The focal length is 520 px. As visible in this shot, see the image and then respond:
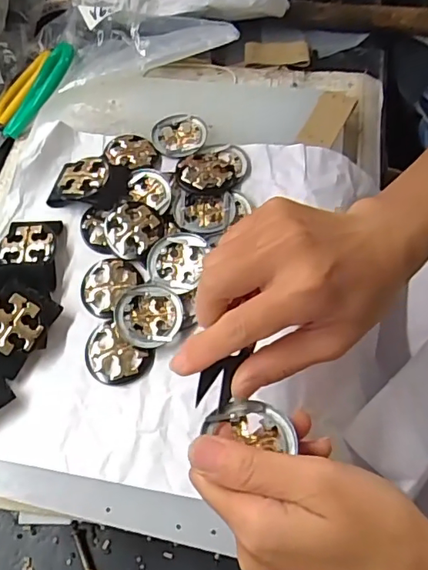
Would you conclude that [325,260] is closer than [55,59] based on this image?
Yes

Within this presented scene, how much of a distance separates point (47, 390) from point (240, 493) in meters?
0.156

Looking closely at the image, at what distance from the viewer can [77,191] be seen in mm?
378

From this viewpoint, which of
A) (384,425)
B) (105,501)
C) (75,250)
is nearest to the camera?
(105,501)

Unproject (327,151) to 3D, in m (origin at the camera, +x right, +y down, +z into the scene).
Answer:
(0.084, -0.102, 0.410)

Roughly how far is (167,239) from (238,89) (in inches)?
7.11

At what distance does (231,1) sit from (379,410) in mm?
382

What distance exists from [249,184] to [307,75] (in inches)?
5.98

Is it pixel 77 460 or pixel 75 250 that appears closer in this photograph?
pixel 77 460

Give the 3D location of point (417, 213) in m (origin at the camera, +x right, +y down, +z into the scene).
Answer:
(0.108, -0.039, 0.299)

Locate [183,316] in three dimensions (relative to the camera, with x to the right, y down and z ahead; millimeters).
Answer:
(-22, 21, 350)

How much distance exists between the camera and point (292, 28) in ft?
1.744

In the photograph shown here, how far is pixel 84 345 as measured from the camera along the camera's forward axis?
1.127ft

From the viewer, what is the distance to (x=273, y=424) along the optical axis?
262 mm

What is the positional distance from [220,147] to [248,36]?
18.1cm

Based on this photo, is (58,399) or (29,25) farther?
(29,25)

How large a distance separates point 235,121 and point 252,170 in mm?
63

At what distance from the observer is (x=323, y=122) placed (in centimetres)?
42.2

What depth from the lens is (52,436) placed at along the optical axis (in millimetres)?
316

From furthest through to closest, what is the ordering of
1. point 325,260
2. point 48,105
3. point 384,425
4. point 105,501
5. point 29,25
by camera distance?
point 29,25, point 48,105, point 384,425, point 105,501, point 325,260

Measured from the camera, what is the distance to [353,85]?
47.6 cm

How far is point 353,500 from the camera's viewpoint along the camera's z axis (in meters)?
0.224

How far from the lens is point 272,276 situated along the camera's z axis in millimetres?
255
